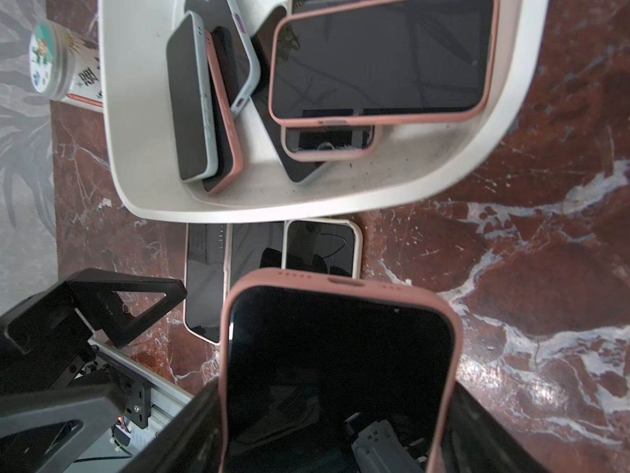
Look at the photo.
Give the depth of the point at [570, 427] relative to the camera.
Approx. 16.0 cm.
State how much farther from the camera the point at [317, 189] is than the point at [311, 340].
Approx. 16.2 cm.
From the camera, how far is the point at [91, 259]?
Approx. 50.6 cm.
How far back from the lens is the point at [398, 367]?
Approx. 7.8 cm.
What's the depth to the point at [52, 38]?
Approx. 33.0 cm.
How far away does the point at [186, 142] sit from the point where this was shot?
Approx. 29.7 cm.
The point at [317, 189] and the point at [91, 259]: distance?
Approx. 49.1 cm.
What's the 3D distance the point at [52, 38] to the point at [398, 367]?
Approx. 48.5 cm.
